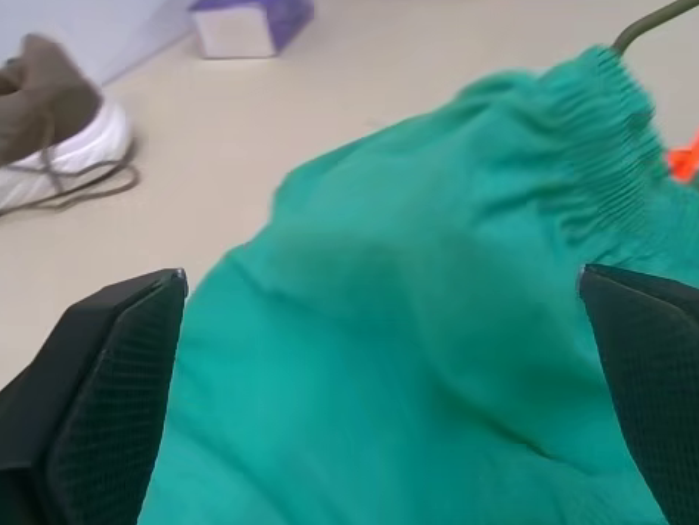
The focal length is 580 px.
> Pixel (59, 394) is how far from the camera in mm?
63
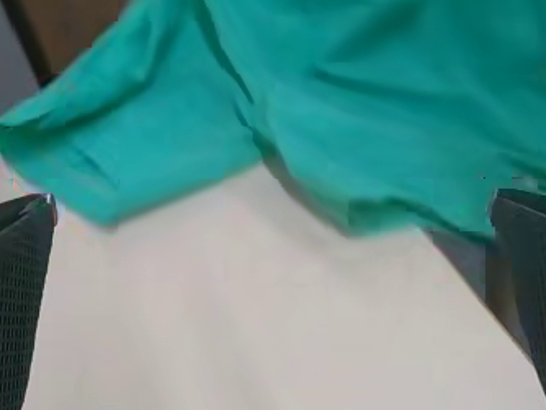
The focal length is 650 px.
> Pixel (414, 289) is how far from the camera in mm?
333
